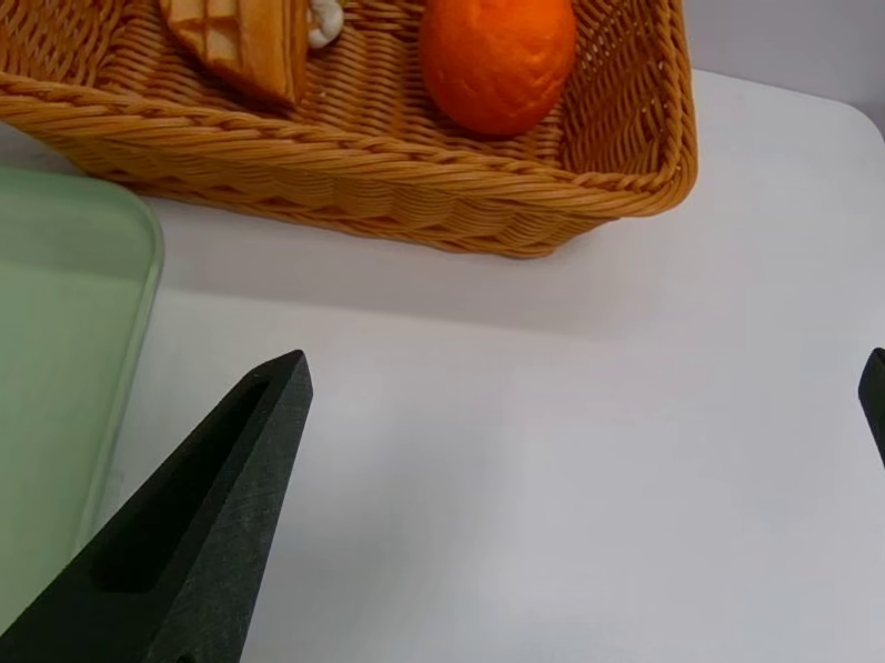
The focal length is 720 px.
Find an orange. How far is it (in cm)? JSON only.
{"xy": [498, 42], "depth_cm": 31.4}
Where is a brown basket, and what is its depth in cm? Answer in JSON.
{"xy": [369, 170], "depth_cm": 25.7}
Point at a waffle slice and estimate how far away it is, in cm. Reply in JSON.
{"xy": [245, 34], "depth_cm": 30.8}
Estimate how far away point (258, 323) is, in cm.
31.2
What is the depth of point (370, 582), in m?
0.279
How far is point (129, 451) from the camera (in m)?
0.278
